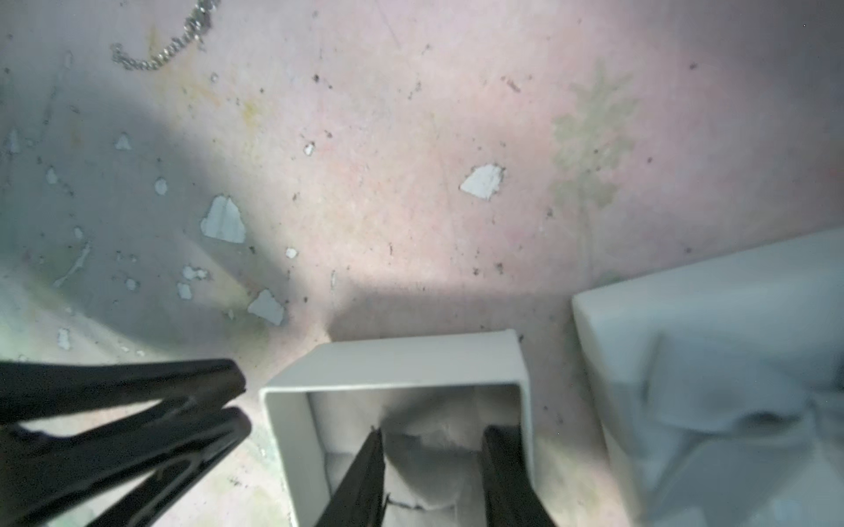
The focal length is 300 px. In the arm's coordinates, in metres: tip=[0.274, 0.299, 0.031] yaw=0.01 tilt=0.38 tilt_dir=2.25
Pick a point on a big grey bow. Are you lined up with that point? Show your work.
Big grey bow: at (754, 418)
Where the gripper would land: (430, 433)
Error right in the picture ≈ 0.074 m
Error up in the picture ≈ 0.027 m
Picture right, in the arm's axes = (cos(yaw), sin(yaw)) = (cos(0.01), sin(0.01)) = (1.000, 0.010)
Picture up, in the arm's axes = (-sin(yaw), cos(yaw)) = (-0.010, 1.000)
Move = error right · picture right + error up · picture up = 0.074 · (1.000, 0.010) + 0.027 · (-0.010, 1.000) = (0.074, 0.028) m
New position = tip + move = (0.274, 0.299) + (0.074, 0.028) = (0.348, 0.327) m
Length of the move = √(0.074² + 0.028²) = 0.079 m
Lined up (within 0.02 m)? 0.079 ≥ 0.02, so no
